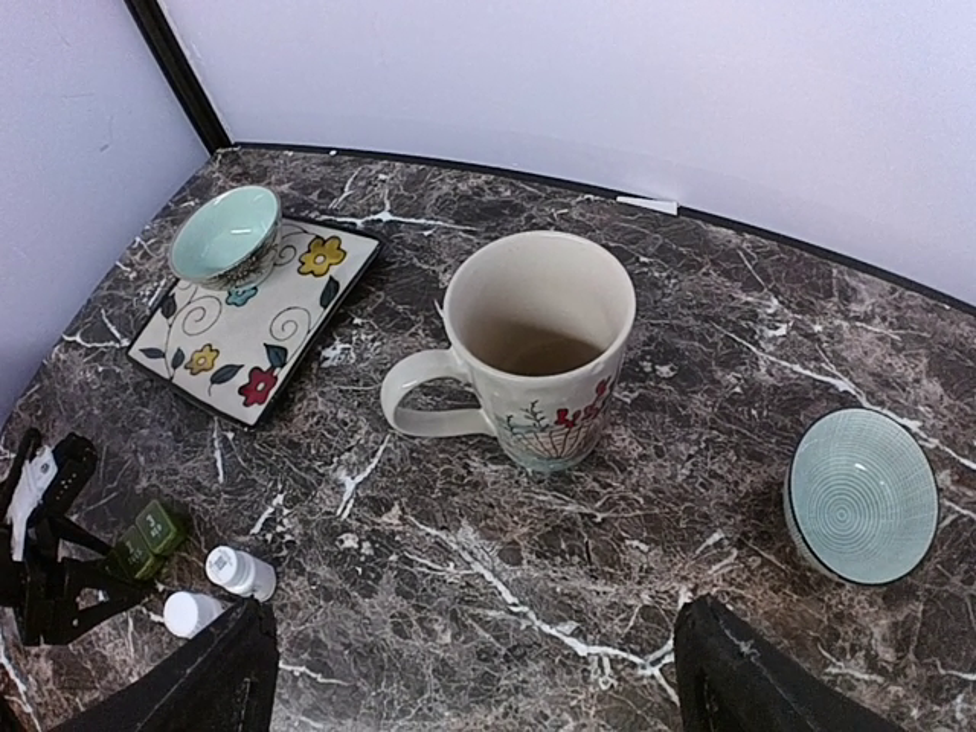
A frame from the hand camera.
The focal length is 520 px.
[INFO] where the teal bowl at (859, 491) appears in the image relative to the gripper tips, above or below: above
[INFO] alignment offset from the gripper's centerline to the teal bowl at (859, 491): 9.8 inches to the right; 4.0 inches down
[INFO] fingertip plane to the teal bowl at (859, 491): 5.8 inches
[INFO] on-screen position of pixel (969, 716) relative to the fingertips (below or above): below
